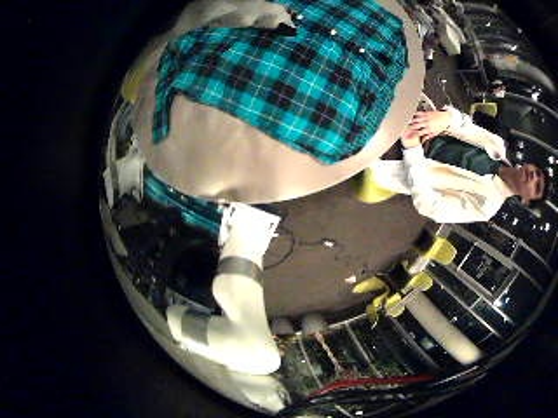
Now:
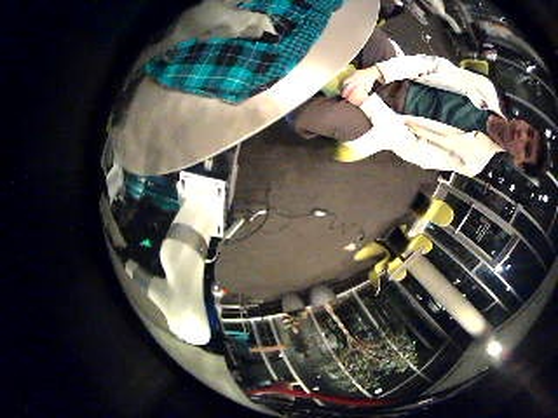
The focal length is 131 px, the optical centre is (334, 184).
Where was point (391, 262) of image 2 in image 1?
[390, 297]
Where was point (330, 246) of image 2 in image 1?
[332, 276]
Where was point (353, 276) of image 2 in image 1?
[348, 308]
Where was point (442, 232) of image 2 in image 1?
[443, 270]
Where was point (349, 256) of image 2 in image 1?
[349, 288]
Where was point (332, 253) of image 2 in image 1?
[333, 283]
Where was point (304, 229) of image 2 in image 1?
[310, 257]
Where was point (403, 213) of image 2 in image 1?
[406, 249]
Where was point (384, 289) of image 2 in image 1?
[379, 325]
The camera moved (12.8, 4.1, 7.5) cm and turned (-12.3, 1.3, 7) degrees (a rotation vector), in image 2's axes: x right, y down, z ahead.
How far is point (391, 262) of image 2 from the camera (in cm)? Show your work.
In image 1: (390, 297)
Lens distortion: too large to triangulate
Estimated depth ~ 251.4 cm
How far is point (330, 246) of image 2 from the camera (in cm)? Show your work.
In image 1: (332, 276)
Lens distortion: too large to triangulate
Estimated depth ~ 178.1 cm
